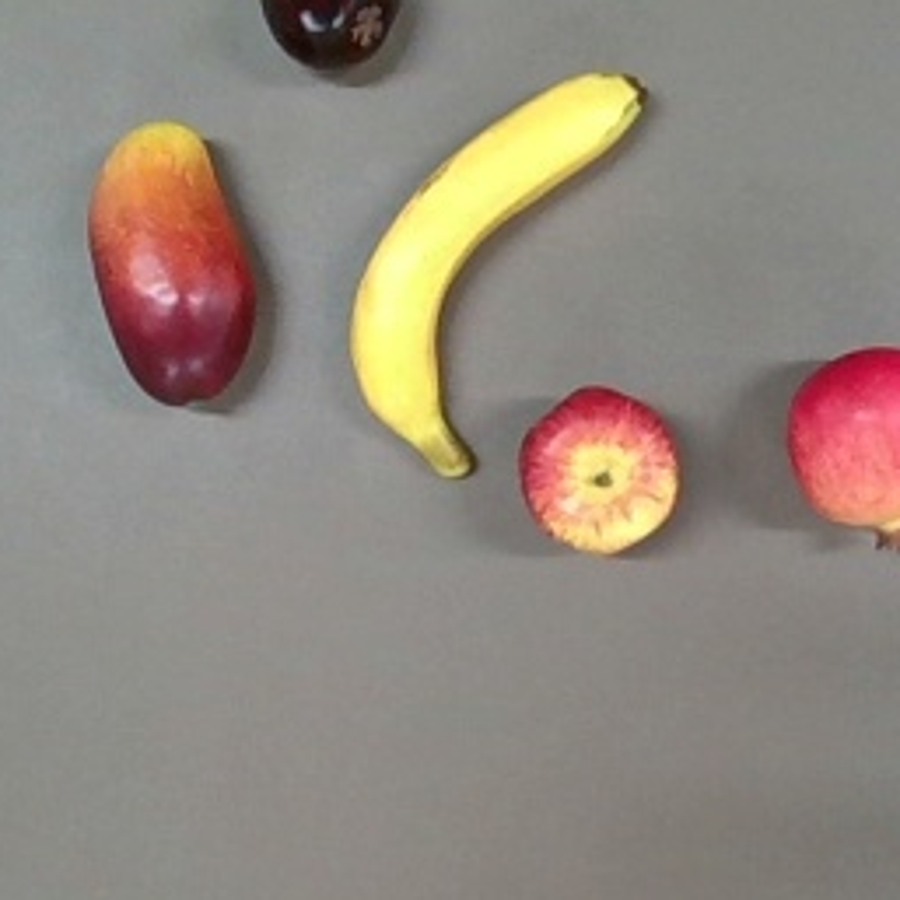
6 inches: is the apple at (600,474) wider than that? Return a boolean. False
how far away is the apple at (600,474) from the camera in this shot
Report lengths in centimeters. 58 centimeters.
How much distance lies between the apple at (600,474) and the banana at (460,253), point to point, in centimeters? 12 centimeters.
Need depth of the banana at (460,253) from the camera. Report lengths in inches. 24 inches.
